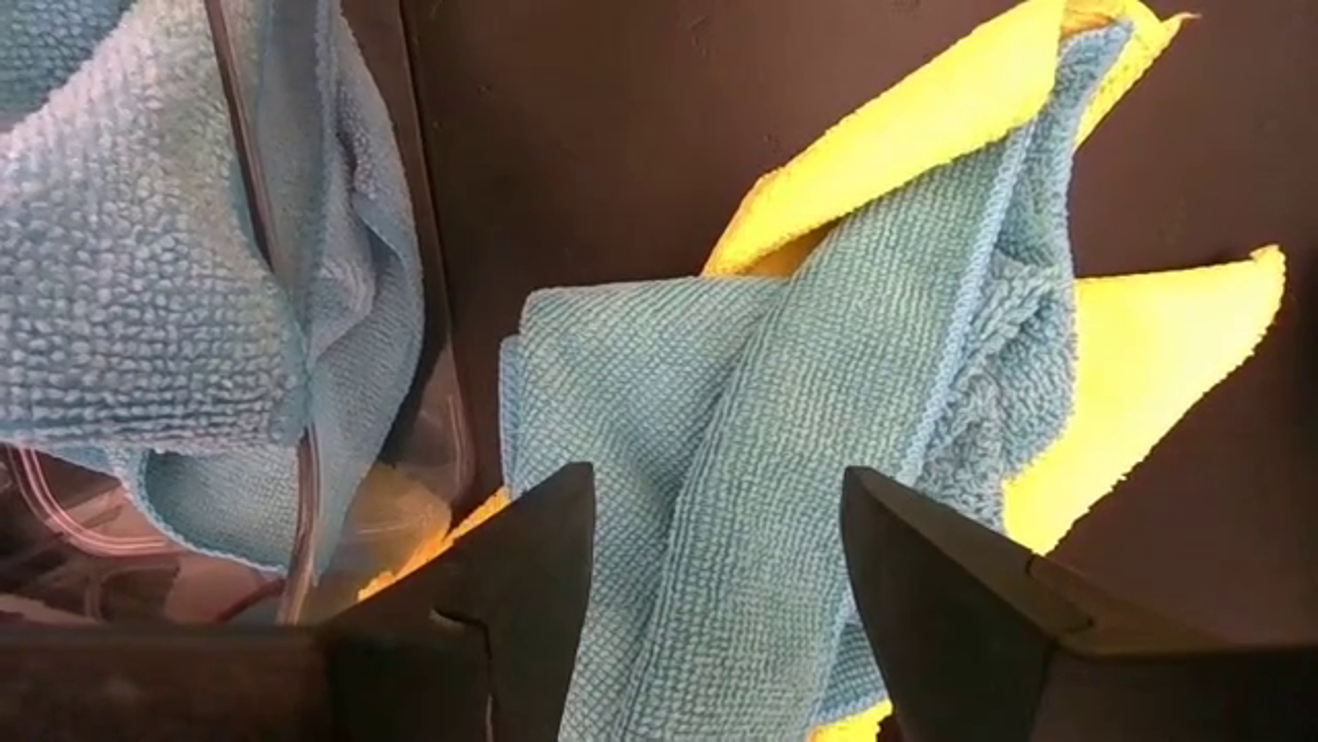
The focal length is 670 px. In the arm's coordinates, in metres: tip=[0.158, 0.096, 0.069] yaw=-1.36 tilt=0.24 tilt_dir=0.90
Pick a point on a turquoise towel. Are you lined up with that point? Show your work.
Turquoise towel: at (826, 413)
Spot straight below the gripper: (733, 455)
Gap right in the image ~ 0.018 m
Gap up in the image ~ 0.007 m
Image right, in the arm's axes = (cos(yaw), sin(yaw)) = (cos(-1.36), sin(-1.36)) = (0.209, -0.978)
Image up, in the arm's axes = (-sin(yaw), cos(yaw)) = (0.978, 0.209)
Move = gap right * image right + gap up * image up = 0.018 * (0.209, -0.978) + 0.007 * (0.978, 0.209) = (0.011, -0.016) m
Goal = tip + move = (0.158, 0.096) + (0.011, -0.016) = (0.169, 0.080) m
Length of the move = sqrt(0.011**2 + (-0.016)**2) = 0.019 m
Lined up (within 0.02 m)? 0.019 < 0.02, so yes
